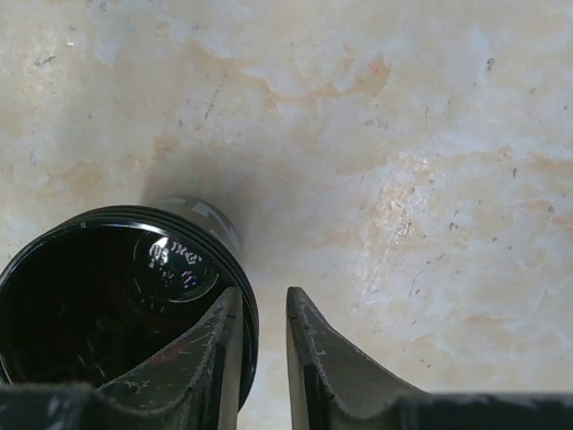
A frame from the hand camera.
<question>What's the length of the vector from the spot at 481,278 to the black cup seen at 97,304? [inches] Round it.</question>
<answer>8</answer>
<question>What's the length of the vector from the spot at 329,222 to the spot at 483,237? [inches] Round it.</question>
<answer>3</answer>
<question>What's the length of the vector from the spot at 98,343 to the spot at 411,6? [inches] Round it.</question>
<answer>8</answer>
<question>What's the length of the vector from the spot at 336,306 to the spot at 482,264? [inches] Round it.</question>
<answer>3</answer>
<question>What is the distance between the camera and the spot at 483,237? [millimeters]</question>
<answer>257</answer>
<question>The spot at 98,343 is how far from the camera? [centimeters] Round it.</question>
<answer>19</answer>
